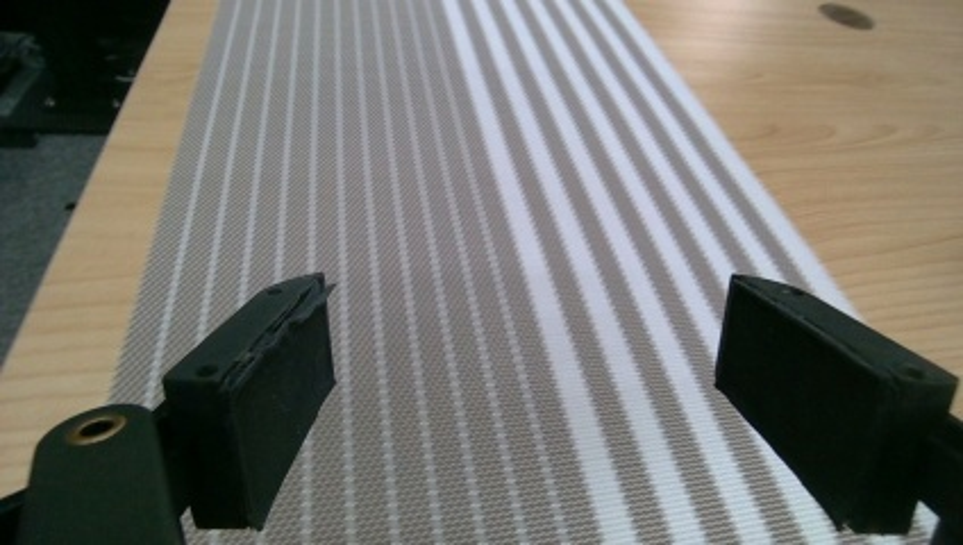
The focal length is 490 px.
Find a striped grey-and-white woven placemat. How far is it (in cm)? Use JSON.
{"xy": [462, 153], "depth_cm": 25.8}
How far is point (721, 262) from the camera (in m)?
0.233
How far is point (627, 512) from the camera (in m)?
0.159
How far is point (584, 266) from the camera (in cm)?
22.0
